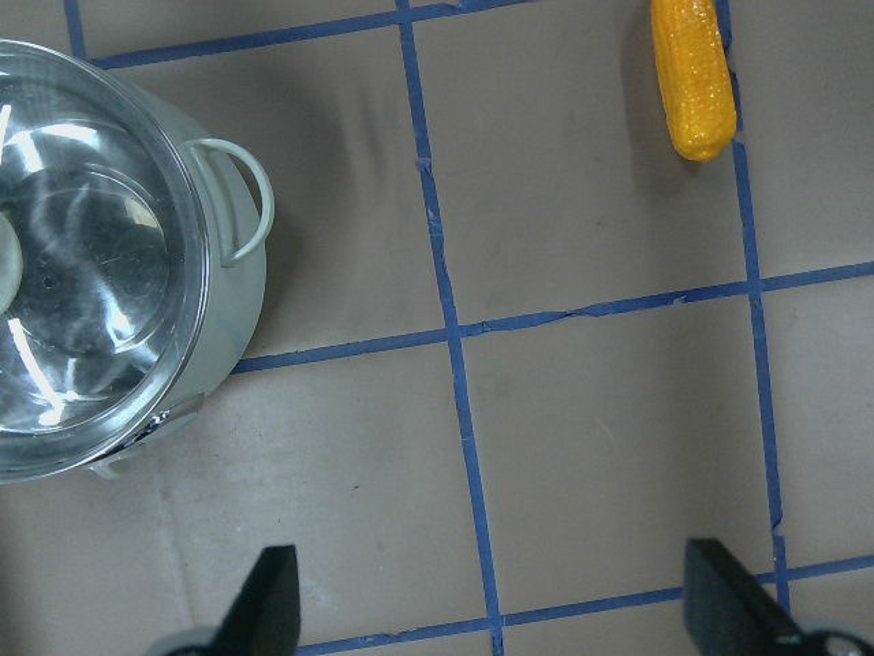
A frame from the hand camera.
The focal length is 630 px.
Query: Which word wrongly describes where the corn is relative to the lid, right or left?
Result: left
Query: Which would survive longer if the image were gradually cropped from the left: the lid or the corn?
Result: the corn
